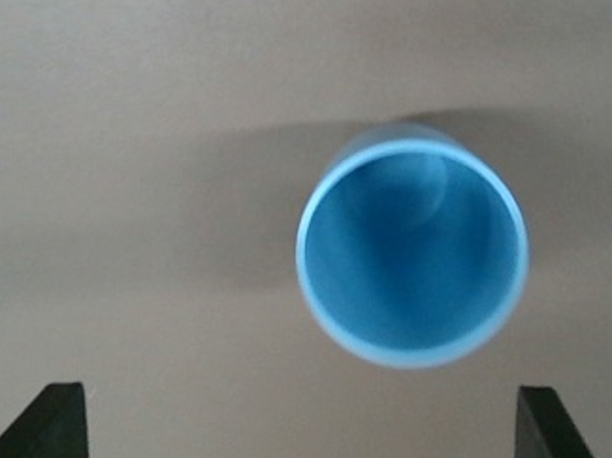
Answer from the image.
> Lining up with the blue cup — what's the left/right and up/down move for the gripper? Answer in a sentence.
The planar move that aligns the end effector with the blue cup is 1.6 inches to the right and 0.2 inches up.
> In gripper-forward terms, how far away is the blue cup from the tips? Answer in a sentence.
Only counting the approach direction, the blue cup is forward of the fingertip plane by 6.9 inches.
